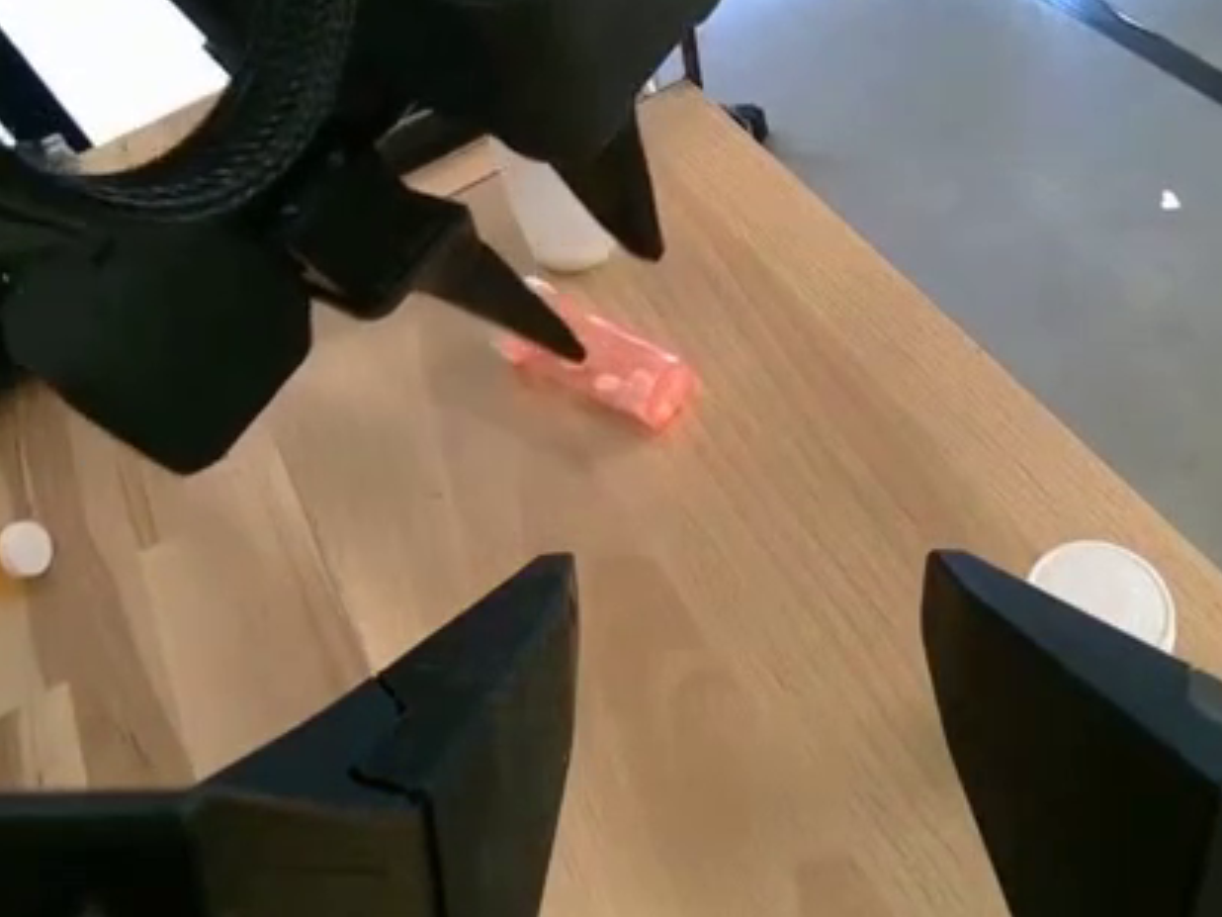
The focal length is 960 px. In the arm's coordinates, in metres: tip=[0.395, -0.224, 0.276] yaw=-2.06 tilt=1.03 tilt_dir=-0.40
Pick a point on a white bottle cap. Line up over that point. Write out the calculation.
White bottle cap: pixel (1087, 571)
Where the gripper would land: (816, 869)
Gap right in the picture ≈ 0.056 m
Gap up in the picture ≈ 0.037 m
Picture right, in the arm's axes = (cos(yaw), sin(yaw)) = (cos(-2.06), sin(-2.06)) = (-0.470, -0.883)
Picture up, in the arm's axes = (-sin(yaw), cos(yaw)) = (0.883, -0.470)
Move = gap right × picture right + gap up × picture up = 0.056 × (-0.470, -0.883) + 0.037 × (0.883, -0.470) = (0.006, -0.067) m
Goal = tip + move = (0.395, -0.224) + (0.006, -0.067) = (0.401, -0.291) m
Length of the move = √(0.006² + (-0.067)²) = 0.067 m
Lined up before the move (within 0.02 m)? 0.067 ≥ 0.02, so no
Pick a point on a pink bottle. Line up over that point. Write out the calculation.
Pink bottle: pixel (633, 378)
Where the gripper would land: (816, 869)
Gap right in the picture ≈ -0.044 m
Gap up in the picture ≈ 0.142 m
Picture right, in the arm's axes = (cos(yaw), sin(yaw)) = (cos(-2.06), sin(-2.06)) = (-0.470, -0.883)
Picture up, in the arm's axes = (-sin(yaw), cos(yaw)) = (0.883, -0.470)
Move = gap right × picture right + gap up × picture up = -0.044 × (-0.470, -0.883) + 0.142 × (0.883, -0.470) = (0.146, -0.028) m
Goal = tip + move = (0.395, -0.224) + (0.146, -0.028) = (0.541, -0.252) m
Length of the move = √(0.146² + (-0.028)²) = 0.149 m
Lined up before the move (within 0.02 m)? 0.149 ≥ 0.02, so no
